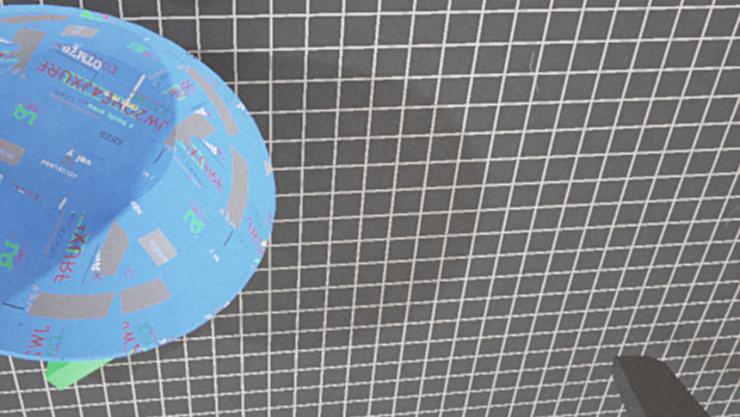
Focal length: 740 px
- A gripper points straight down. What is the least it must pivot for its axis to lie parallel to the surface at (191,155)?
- 40 degrees.
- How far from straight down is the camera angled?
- 38 degrees.
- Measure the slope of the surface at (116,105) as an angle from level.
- 0 degrees.
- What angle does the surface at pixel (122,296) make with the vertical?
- 33 degrees.
